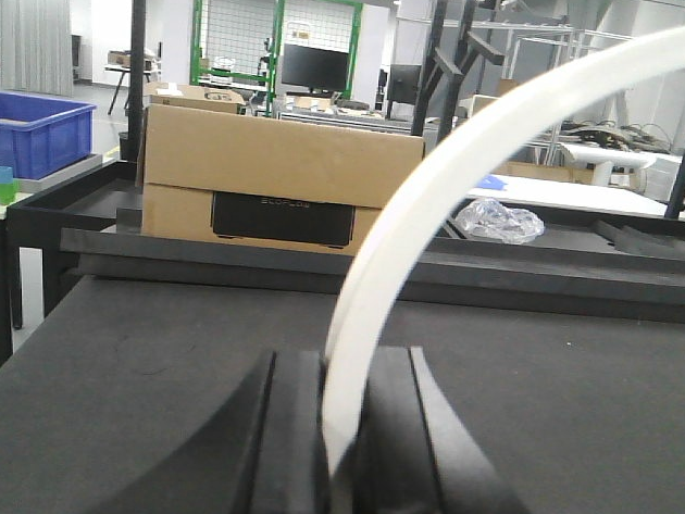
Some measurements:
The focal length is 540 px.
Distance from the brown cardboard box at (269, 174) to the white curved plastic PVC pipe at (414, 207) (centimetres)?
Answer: roughly 82.8 cm
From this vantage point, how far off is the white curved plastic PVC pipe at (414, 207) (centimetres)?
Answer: Roughly 9.3 cm.
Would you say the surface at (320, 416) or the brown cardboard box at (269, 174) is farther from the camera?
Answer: It would be the brown cardboard box at (269, 174).
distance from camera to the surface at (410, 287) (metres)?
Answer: 0.955 m from the camera.
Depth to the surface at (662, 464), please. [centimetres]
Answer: It's about 63.3 cm away.
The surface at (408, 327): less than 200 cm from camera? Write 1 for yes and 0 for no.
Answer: 1
